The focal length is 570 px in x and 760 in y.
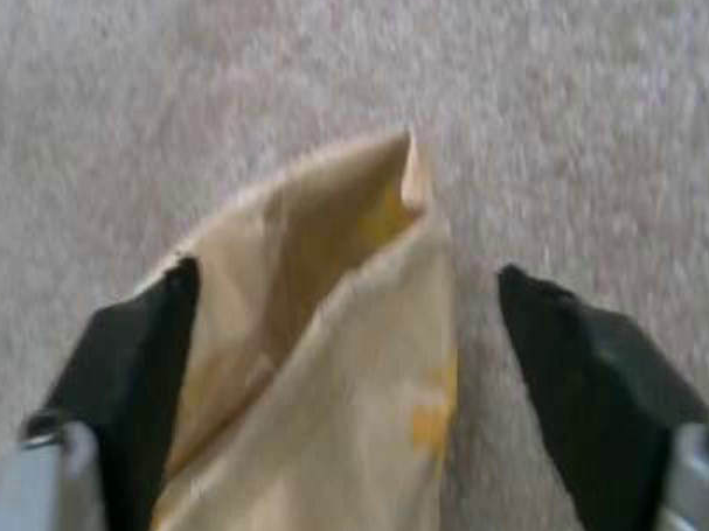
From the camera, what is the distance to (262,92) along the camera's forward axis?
8.57 inches

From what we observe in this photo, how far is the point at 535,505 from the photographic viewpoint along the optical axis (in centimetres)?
14.9

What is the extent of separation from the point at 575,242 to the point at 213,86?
14.2 centimetres

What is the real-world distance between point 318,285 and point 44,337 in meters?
0.146

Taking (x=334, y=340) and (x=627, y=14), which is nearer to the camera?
(x=334, y=340)

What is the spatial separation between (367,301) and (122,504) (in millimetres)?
63

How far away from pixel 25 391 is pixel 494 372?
0.181 m

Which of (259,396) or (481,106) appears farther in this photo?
(481,106)

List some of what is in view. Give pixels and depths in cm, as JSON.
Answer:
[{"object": "paper bag", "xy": [325, 442], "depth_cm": 12.9}]

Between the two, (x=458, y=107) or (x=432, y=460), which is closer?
(x=432, y=460)

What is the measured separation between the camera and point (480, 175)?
17.9 cm

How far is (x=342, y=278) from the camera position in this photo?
13.5 centimetres

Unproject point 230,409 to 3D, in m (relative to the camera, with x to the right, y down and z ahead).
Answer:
(-0.030, 0.026, 0.134)

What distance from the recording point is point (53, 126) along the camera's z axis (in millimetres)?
252

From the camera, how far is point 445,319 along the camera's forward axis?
0.421ft

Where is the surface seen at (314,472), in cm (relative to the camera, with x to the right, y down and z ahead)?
(-0.9, 3.6, 13.0)

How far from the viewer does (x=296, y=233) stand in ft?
0.437

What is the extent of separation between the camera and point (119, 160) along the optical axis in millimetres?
232
